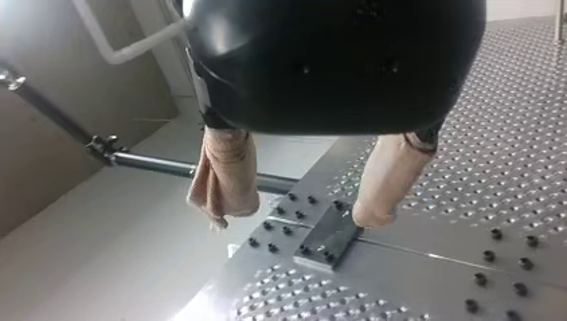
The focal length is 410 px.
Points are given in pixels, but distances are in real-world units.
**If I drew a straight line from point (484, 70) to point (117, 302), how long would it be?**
1.46 metres

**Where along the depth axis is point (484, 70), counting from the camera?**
0.70 metres

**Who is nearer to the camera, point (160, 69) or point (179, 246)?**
Point (179, 246)

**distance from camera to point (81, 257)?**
1.86 metres

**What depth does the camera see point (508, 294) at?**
0.33 metres

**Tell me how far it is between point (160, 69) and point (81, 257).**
1.47 metres

